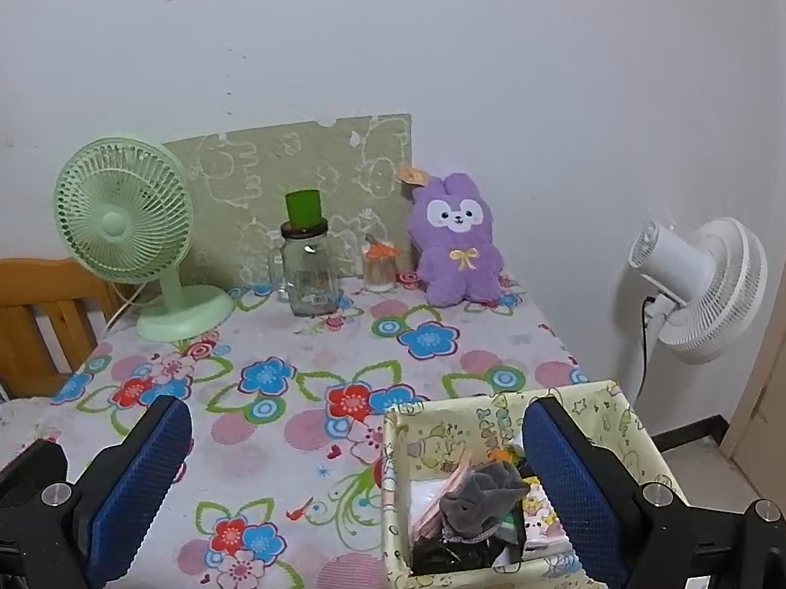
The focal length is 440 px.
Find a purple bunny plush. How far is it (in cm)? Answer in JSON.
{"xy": [457, 244], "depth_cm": 65.7}
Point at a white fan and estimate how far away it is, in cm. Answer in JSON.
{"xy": [697, 291], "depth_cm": 61.9}
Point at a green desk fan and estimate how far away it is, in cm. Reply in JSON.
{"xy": [130, 233], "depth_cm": 52.8}
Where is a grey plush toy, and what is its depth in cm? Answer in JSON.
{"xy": [482, 506], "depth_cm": 22.6}
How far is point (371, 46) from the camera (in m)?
0.648
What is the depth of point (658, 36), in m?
0.617
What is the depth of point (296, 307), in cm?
67.5
